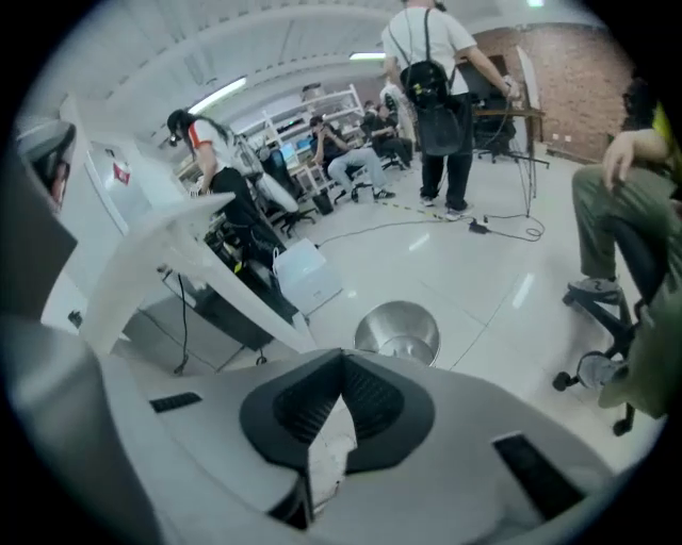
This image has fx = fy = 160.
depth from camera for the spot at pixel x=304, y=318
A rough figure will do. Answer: around 94 centimeters
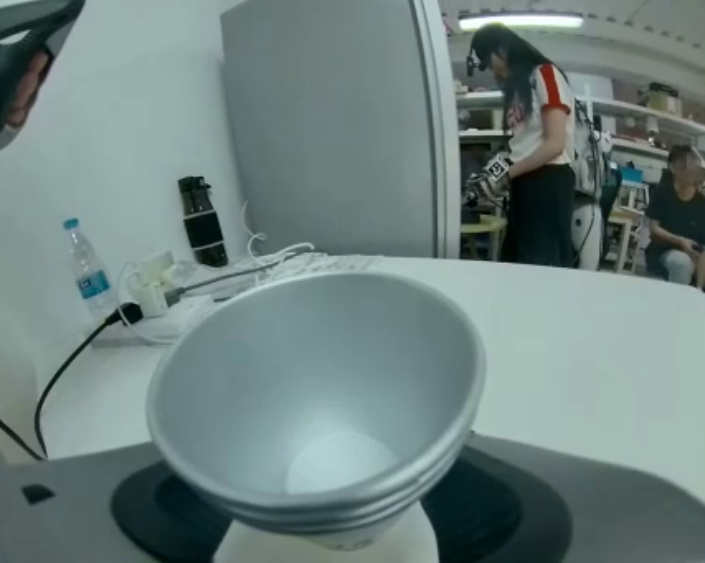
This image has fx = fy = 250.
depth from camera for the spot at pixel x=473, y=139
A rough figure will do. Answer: around 275 centimeters
